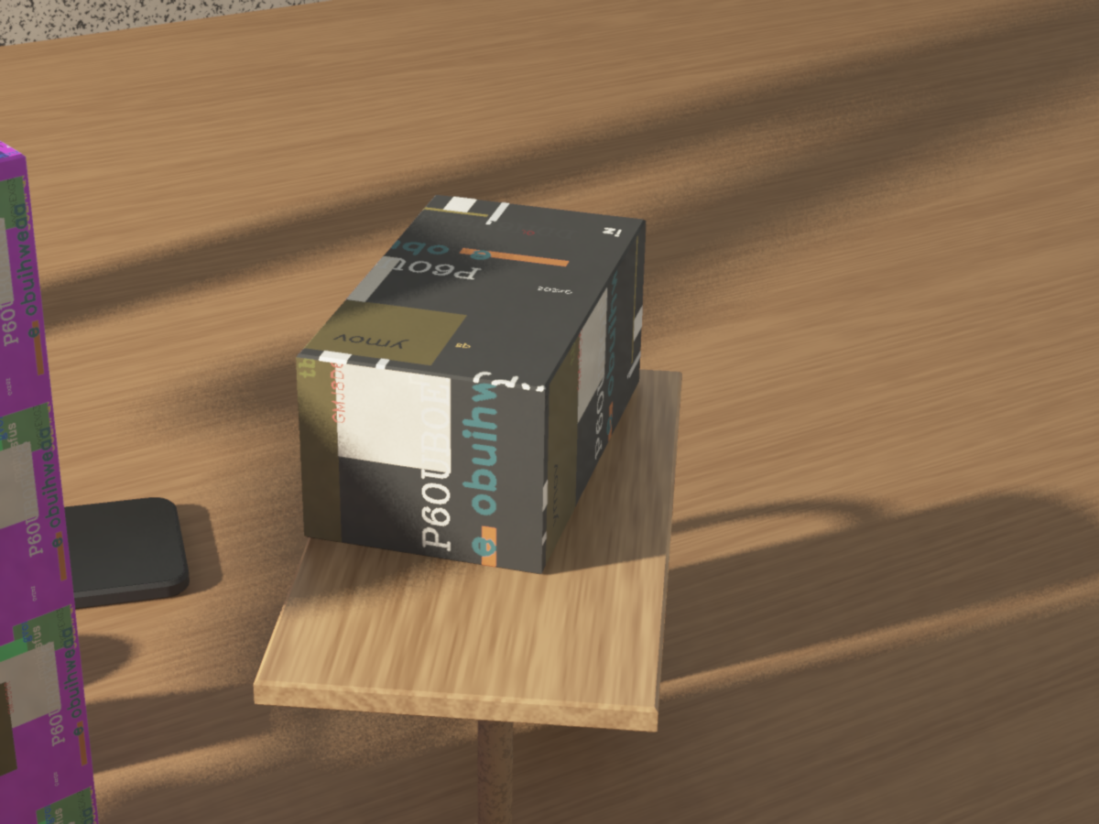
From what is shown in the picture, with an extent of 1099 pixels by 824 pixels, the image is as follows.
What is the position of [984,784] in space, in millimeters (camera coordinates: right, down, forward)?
(162, 138, 750)

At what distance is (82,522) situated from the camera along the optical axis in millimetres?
888

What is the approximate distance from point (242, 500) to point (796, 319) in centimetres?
34.3

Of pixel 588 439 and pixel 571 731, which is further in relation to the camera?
pixel 571 731

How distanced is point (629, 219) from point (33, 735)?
0.818 feet

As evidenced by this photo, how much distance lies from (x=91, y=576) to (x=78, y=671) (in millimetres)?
224

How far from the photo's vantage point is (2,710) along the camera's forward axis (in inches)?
24.29

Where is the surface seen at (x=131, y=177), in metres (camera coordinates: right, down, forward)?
(-0.263, -0.148, 1.274)

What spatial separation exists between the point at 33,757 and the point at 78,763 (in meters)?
0.017

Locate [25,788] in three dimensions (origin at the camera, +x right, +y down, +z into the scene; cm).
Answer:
(-16.4, 11.8, 63.4)

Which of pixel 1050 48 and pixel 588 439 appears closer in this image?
pixel 588 439

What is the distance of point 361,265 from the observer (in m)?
1.159

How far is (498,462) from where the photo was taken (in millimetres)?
564

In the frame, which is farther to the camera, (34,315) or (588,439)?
(588,439)

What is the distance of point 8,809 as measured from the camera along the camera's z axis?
63.3 centimetres

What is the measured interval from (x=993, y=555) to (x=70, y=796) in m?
0.431

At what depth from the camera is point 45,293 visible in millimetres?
1118

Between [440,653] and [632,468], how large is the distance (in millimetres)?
117

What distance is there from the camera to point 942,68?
1.497m

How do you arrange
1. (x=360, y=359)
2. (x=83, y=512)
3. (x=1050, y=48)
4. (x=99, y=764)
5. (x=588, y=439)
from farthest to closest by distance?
1. (x=1050, y=48)
2. (x=83, y=512)
3. (x=99, y=764)
4. (x=588, y=439)
5. (x=360, y=359)

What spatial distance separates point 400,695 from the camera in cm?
52.7

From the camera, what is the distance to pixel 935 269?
1.169 m

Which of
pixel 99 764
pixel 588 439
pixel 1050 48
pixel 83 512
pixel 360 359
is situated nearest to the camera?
pixel 360 359
